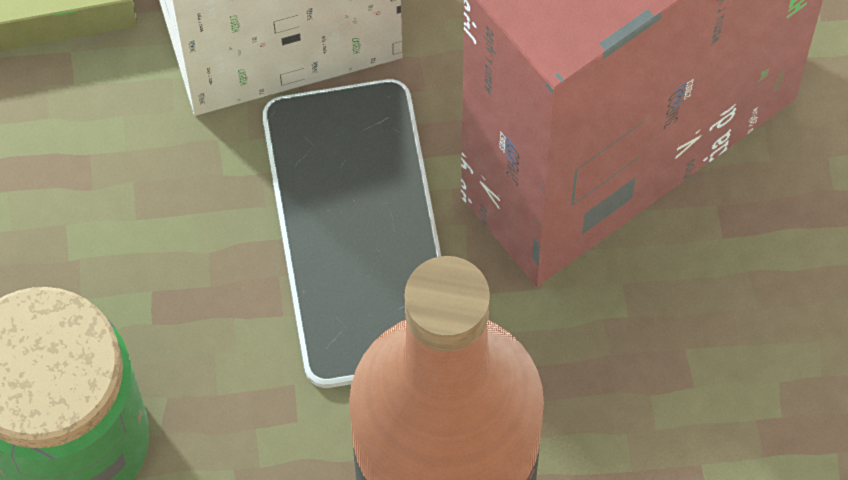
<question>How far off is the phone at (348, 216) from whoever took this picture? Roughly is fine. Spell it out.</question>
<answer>One hundred thirty-two centimetres.</answer>
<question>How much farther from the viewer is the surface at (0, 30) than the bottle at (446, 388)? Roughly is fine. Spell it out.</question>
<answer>Thirty-one centimetres.</answer>
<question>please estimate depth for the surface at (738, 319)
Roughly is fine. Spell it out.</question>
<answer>One hundred thirty-one centimetres.</answer>
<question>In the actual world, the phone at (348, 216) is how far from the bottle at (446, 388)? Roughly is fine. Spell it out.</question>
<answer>Thirty centimetres.</answer>
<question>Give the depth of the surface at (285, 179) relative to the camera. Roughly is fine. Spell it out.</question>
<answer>One hundred thirty-three centimetres.</answer>
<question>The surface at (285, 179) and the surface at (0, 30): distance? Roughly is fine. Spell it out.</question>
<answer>Sixteen centimetres.</answer>
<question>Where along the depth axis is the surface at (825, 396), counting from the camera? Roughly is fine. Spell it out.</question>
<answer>One hundred twenty-nine centimetres.</answer>
